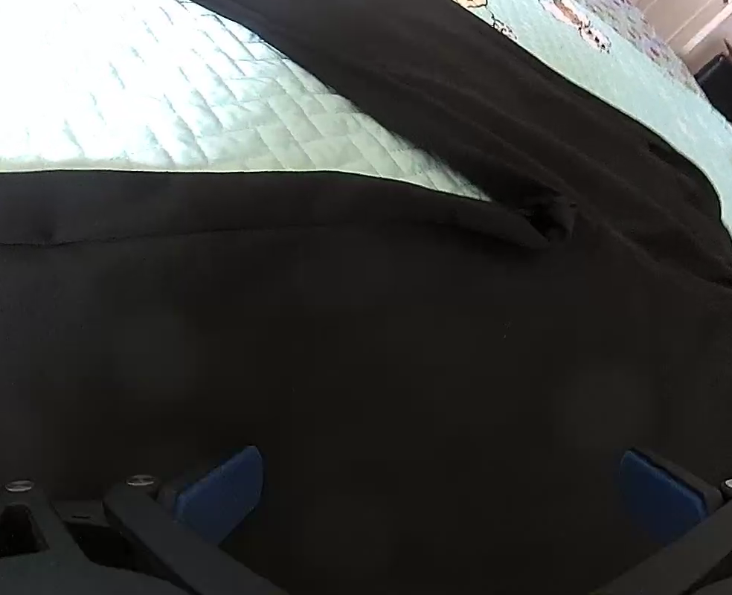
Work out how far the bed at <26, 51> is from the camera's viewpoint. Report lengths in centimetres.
19.1cm
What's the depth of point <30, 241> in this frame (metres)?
0.152m
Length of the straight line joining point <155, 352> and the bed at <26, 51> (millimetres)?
154mm
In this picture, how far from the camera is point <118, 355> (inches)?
5.9in
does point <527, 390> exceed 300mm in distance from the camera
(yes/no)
no
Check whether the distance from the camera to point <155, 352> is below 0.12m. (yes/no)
no
